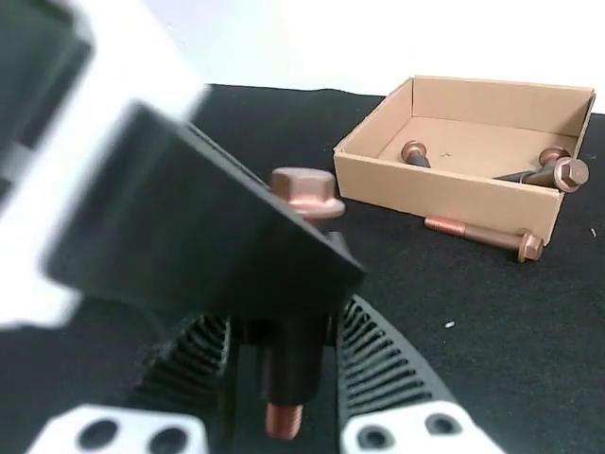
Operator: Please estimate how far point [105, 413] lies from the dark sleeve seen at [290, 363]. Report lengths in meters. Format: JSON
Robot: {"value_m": 0.053}
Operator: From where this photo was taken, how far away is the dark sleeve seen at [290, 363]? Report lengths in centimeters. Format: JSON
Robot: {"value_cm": 11.8}
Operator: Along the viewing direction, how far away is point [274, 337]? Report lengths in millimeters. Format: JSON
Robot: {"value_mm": 116}
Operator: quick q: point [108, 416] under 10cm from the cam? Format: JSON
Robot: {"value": true}
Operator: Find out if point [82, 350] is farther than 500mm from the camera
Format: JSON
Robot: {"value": false}
